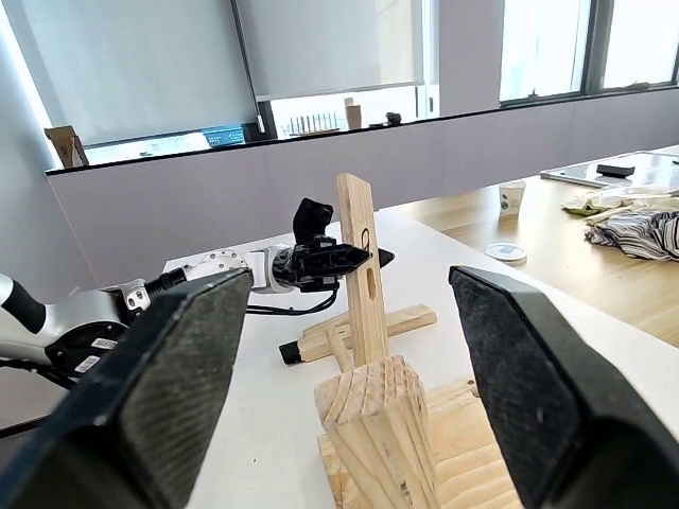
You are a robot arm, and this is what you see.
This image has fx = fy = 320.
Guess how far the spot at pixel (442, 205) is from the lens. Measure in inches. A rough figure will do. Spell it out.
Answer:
forty-five inches
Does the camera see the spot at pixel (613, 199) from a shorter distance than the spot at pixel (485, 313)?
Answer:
nope
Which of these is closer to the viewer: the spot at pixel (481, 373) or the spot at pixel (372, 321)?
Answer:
the spot at pixel (481, 373)
